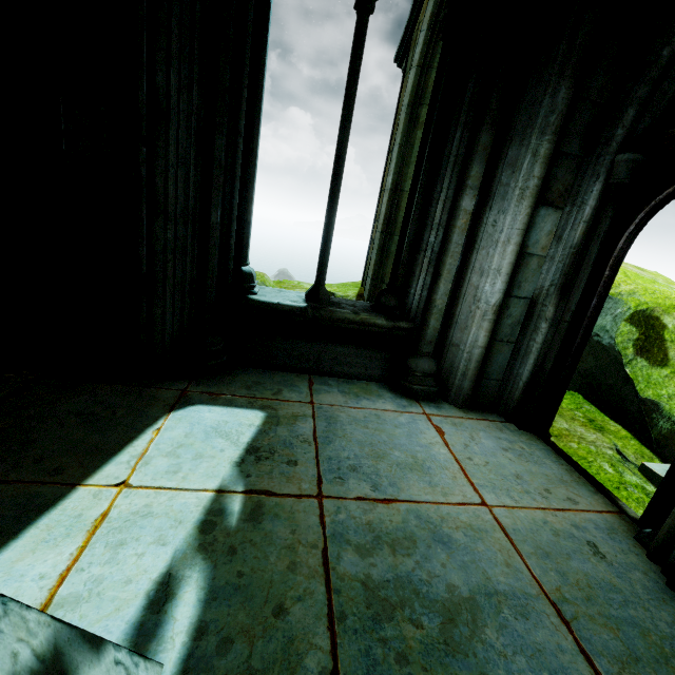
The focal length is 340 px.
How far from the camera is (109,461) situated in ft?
6.52

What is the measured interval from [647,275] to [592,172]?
460 cm

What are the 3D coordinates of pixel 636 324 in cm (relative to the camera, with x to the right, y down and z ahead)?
(398, -18, 449)

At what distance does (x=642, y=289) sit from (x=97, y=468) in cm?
682

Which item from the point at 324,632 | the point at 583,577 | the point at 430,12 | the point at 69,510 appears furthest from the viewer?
the point at 430,12

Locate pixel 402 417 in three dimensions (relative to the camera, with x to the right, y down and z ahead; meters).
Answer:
(0.59, 0.73, 3.09)

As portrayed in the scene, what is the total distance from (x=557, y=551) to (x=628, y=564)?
1.35 ft

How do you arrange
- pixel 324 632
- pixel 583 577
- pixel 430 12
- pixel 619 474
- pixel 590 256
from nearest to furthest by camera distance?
pixel 324 632 → pixel 583 577 → pixel 590 256 → pixel 619 474 → pixel 430 12

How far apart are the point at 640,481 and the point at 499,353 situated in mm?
1662

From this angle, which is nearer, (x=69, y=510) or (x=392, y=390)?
(x=69, y=510)

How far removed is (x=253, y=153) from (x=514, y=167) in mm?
2292

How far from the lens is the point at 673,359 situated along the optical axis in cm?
414

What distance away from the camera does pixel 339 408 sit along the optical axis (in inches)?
119

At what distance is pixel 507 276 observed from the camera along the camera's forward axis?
9.95 feet

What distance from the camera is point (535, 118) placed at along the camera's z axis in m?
2.74

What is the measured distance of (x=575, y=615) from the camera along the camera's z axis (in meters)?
1.60

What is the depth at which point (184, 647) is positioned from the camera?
4.03 ft

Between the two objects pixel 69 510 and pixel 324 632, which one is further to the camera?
pixel 69 510

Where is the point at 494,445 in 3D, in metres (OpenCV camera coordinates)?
(1.35, 0.93, 2.91)

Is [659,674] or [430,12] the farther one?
[430,12]

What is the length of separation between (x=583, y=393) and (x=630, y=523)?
125 inches

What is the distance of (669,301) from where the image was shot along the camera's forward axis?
15.4 feet

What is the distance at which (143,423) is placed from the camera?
2.36 metres
